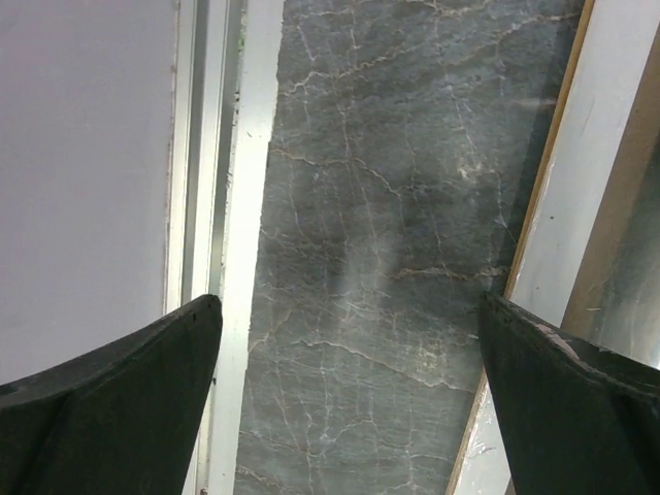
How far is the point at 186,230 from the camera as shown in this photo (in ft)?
0.770

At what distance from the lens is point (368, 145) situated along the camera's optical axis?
152 millimetres

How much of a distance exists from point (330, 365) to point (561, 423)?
10.2 centimetres

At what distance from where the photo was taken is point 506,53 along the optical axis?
0.425 ft

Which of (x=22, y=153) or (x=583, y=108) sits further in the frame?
(x=22, y=153)

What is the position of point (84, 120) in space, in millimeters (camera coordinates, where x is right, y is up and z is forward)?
(-104, 54, 195)

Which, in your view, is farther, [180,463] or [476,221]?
[476,221]

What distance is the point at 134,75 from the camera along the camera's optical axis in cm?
21.3

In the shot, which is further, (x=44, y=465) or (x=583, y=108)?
(x=583, y=108)

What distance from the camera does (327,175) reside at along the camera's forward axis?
0.526 ft

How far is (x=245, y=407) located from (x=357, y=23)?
162 mm

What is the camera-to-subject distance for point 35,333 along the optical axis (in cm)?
19.9

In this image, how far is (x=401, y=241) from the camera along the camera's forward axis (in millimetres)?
155

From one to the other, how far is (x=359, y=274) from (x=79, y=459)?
0.351 ft

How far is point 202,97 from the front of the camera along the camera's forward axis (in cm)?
20.8

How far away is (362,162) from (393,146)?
1.2 cm

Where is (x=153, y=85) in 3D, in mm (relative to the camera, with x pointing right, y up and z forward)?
(-87, 80, 224)

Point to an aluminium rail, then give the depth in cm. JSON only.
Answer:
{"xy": [234, 206], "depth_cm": 18.8}
